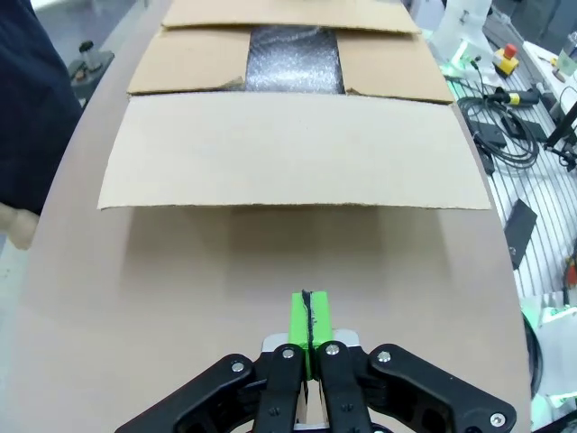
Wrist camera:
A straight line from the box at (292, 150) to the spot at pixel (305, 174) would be 3 cm long.
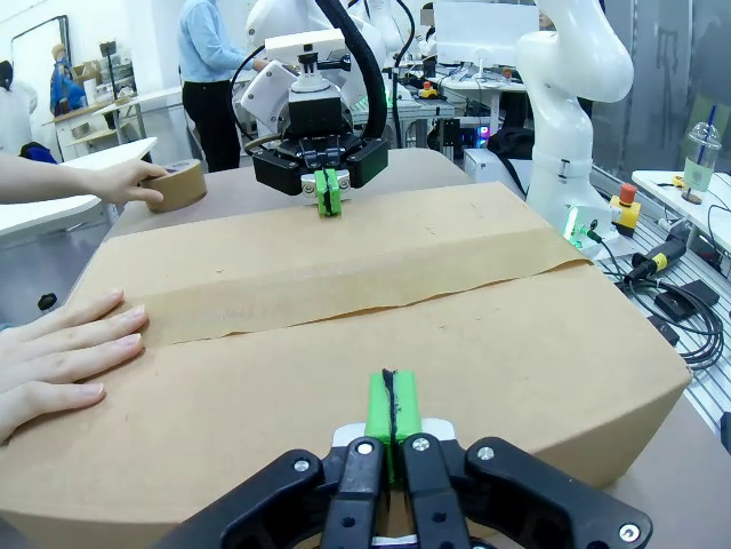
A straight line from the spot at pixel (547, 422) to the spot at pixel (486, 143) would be 226 cm long.
